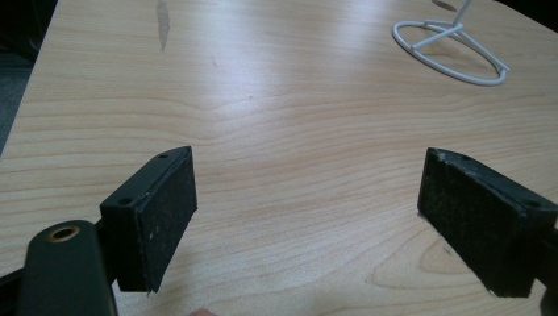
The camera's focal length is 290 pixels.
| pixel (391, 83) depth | 25.0 centimeters |
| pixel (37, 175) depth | 12.1 centimeters |
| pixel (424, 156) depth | 19.2 centimeters |
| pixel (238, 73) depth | 20.6 centimeters |
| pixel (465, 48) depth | 36.2 centimeters |
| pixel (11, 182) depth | 11.6 centimeters |
